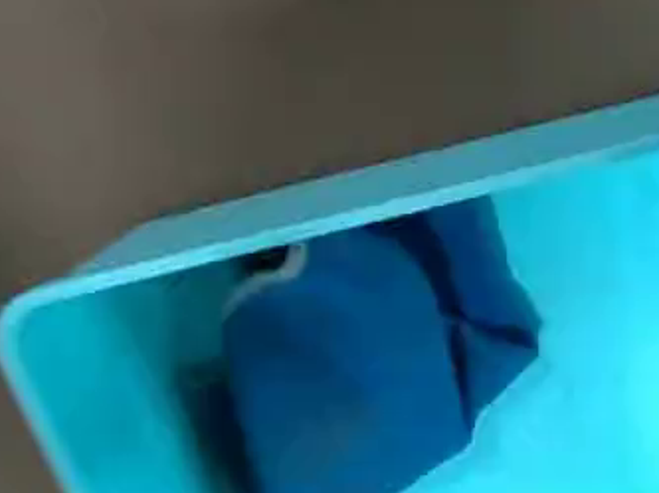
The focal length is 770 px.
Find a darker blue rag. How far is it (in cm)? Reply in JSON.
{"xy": [365, 363], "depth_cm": 27.3}
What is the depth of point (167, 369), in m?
0.279
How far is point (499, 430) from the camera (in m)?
0.331
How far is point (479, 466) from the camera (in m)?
0.336
